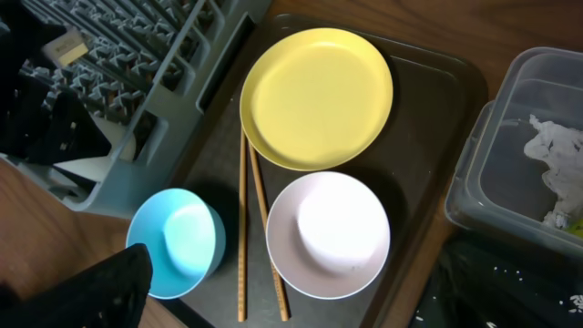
In image terms, is the shallow black tray seen at (404, 167) left of the end effector?
Options: Yes | No
No
Find: distance between gripper tips and the white tissue.
Options: 30.7 cm | 15.2 cm | 62.1 cm
30.7 cm
Does the TCP fall short of the shallow black tray seen at (404, 167) after 9 cm along its heading?
Options: Yes | No
Yes
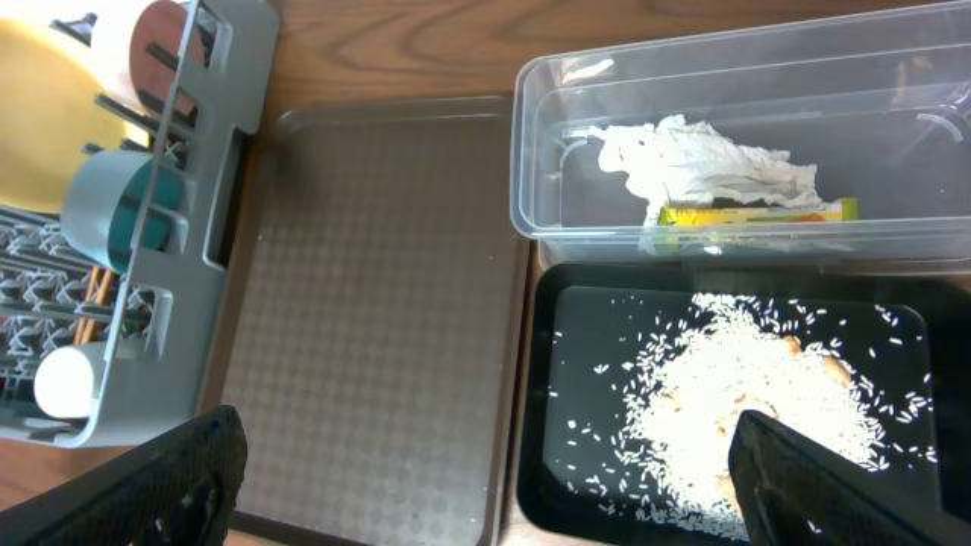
In image terms, is the black tray seen at (929, 304) left of the end effector?
Options: Yes | No
No
Does the TCP fall short of the black tray seen at (929, 304) after 50 cm along its heading?
Options: No | Yes
No
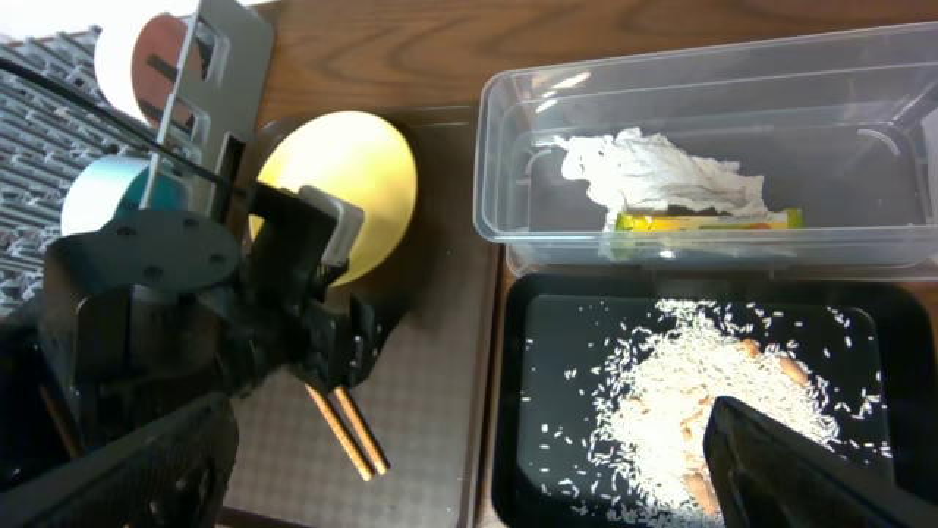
In image terms, is the shallow black tray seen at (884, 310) left of the end effector?
Options: No | Yes
No
Does the TCP fall short of the shallow black tray after 10 cm along its heading?
Options: No | Yes
Yes
